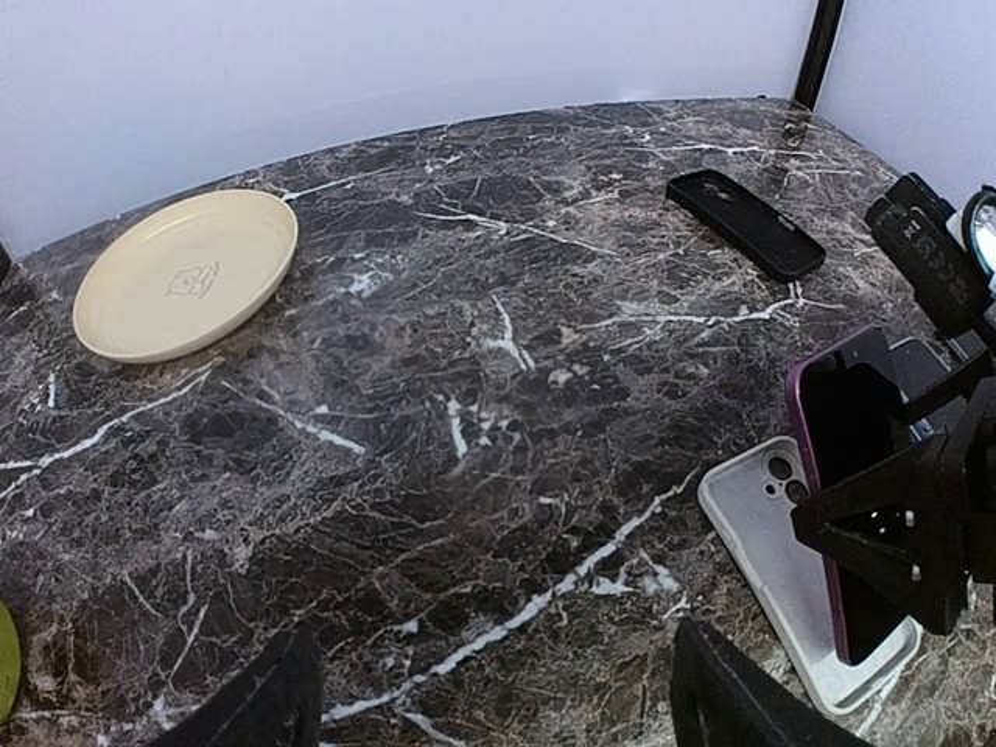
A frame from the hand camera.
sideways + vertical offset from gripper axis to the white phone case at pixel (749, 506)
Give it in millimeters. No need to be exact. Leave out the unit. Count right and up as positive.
[140, -84]
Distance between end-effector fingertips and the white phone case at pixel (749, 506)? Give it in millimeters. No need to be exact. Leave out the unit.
221
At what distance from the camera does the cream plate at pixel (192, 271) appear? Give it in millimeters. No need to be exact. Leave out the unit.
387
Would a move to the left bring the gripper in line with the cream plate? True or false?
True
